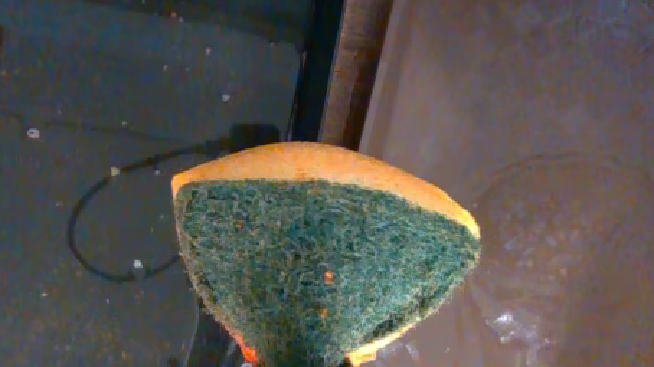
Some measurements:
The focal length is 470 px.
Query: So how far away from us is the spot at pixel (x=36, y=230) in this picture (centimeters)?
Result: 18.2 cm
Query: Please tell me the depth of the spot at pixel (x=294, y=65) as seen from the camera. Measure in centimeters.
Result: 19.5 cm
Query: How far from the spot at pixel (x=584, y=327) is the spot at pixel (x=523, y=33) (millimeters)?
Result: 141 mm
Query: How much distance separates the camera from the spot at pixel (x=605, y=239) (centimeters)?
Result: 22.3 cm
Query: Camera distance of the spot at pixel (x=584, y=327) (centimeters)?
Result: 22.5 cm
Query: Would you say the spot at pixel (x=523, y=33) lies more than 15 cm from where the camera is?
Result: Yes
